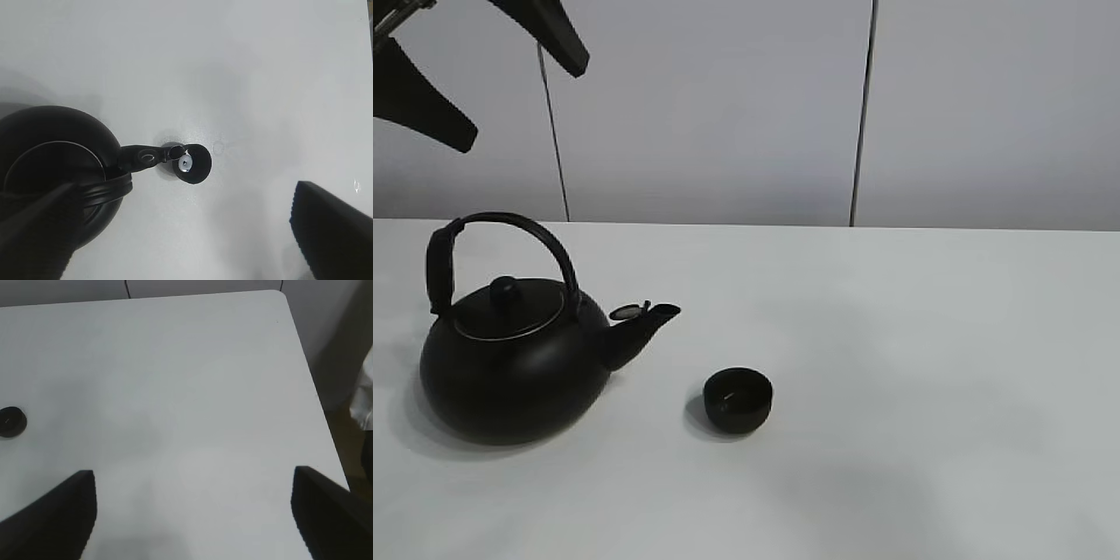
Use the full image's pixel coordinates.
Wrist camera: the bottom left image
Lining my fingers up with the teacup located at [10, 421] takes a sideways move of 0.23 m to the left.
